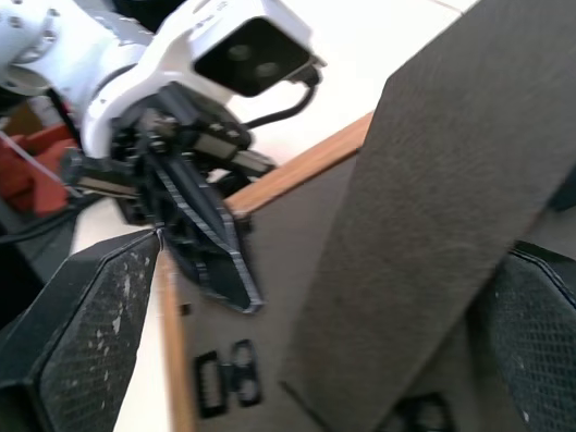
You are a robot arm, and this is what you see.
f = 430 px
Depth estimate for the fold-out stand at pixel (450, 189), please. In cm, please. 8.5 cm
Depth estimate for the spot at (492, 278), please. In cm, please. 8.6 cm
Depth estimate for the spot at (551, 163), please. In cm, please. 7.4 cm
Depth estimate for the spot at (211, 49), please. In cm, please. 16.2 cm
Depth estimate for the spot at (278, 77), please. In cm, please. 18.9 cm
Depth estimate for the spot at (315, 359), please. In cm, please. 11.1 cm
